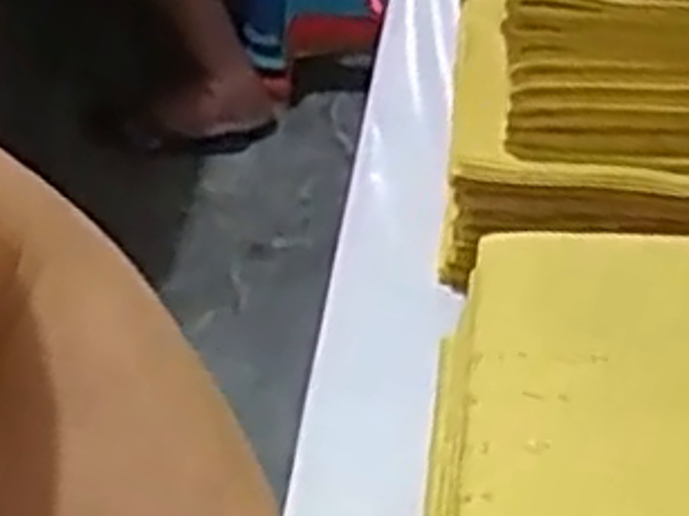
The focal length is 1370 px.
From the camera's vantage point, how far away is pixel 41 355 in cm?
33.5

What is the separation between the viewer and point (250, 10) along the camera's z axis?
6.589 feet

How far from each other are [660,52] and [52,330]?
255 mm

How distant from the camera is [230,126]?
200.3 cm

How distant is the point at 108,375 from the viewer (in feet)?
1.133

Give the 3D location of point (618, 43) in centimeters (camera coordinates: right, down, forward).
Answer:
(9.7, -7.6, 48.9)

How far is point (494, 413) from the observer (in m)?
0.444

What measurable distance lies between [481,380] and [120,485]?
0.155 m

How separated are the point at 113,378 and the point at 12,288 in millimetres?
35

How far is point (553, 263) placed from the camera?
0.492 metres

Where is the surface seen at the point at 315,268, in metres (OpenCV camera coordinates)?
(-0.045, 0.016, 2.072)

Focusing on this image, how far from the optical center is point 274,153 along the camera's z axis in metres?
2.245

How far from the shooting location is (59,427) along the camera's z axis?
33.5 centimetres

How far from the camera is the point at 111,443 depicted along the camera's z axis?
0.340 meters

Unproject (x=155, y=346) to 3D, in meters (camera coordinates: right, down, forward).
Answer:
(-0.050, 0.023, 0.359)
